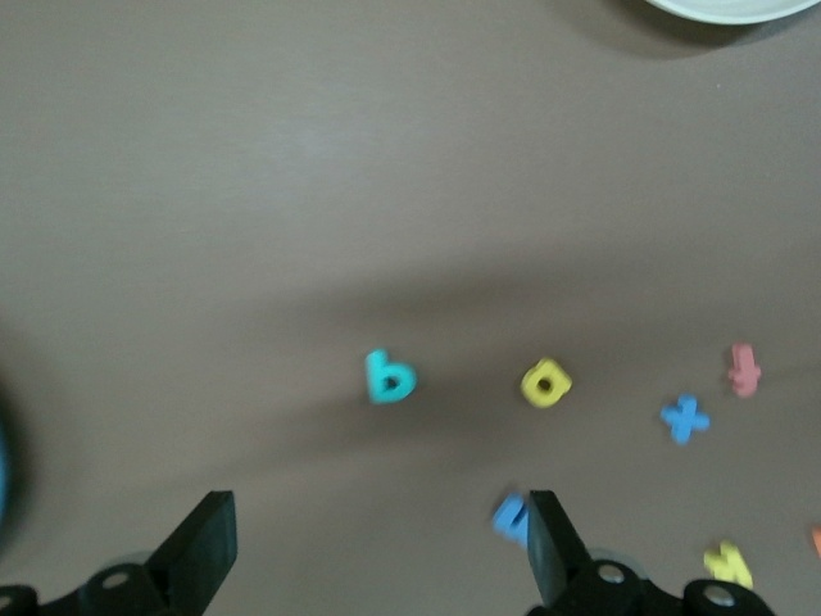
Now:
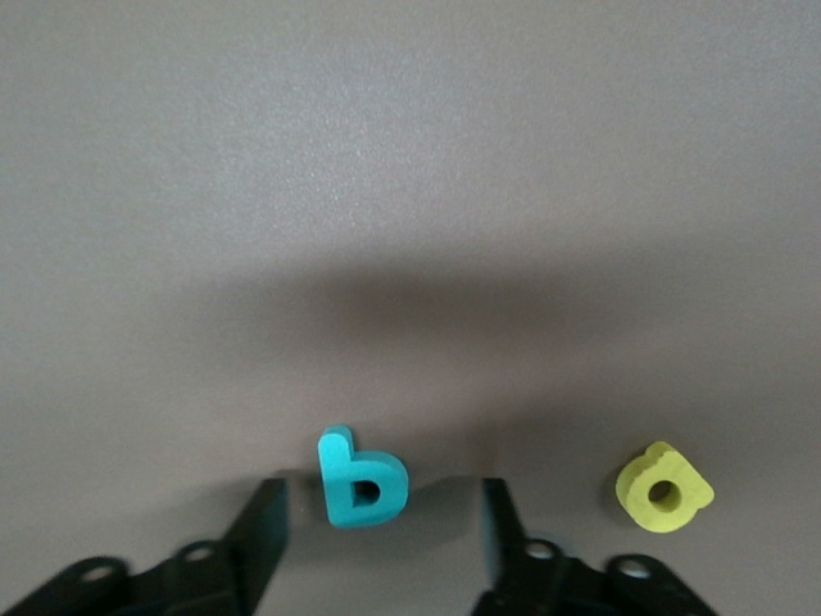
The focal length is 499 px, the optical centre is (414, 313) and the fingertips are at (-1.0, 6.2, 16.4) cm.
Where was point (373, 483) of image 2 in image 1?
[396, 378]
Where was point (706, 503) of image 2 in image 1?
[567, 389]
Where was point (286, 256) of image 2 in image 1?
[346, 275]
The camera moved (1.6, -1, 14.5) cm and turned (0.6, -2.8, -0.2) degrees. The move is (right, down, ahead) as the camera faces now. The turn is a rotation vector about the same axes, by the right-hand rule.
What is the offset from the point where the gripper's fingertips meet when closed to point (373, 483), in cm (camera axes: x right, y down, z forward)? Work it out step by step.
In image 1: (396, 378)
Lens distortion: small
Without the rotation = (396, 378) rotated by (-0.6, 2.8, 0.2) degrees = (420, 383)
Disparity in y = 383 - 483 = -100 px
Pixels from centre = 383 - 313 = 70 px
Depth = (focal length * move down - pixels from centre * move ahead) / disparity = (499 * (-1) - 70 * 14.5) / (-100) = (-499 - 1015) / (-100) = -1514 / (-100) = 15.1 cm
Right of the camera = (x - centre x) * depth / focal length = (373 - 414) * 15.1 / 499 = -1.2 cm
Down from the camera = (y - centre y) * depth / focal length = (483 - 313) * 15.1 / 499 = 5.1 cm
Offset = (right, down, depth) - fingertips = (-1.2, 5.1, 15.1) - (-1.0, 6.2, 16.4) = (-0.2, -1.1, -1.3) cm
Would the fingertips close on that exact spot? maybe
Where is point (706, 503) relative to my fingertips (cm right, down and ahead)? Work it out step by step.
In image 1: (567, 389)
Lens distortion: small
Without the rotation = (567, 389) rotated by (-0.6, 2.8, 0.2) degrees = (594, 396)
Disparity in x = 594 - 706 = -112 px
Pixels from centre = 594 - 414 = 180 px
Depth = (focal length * move right - pixels from centre * move ahead) / disparity = (499 * 1.6 - 180 * 14.5) / (-112) = (798.4 - 2610) / (-112) = -1811.6 / (-112) = 16.2 cm
Right of the camera = (x - centre x) * depth / focal length = (706 - 414) * 16.2 / 499 = 9.5 cm
Down from the camera = (y - centre y) * depth / focal length = (503 - 313) * 16.2 / 499 = 6.2 cm
Offset = (right, down, depth) - fingertips = (9.5, 6.2, 16.2) - (-1.0, 6.2, 16.4) = (10.5, 0.0, -0.2) cm
Would the fingertips close on that exact spot? no
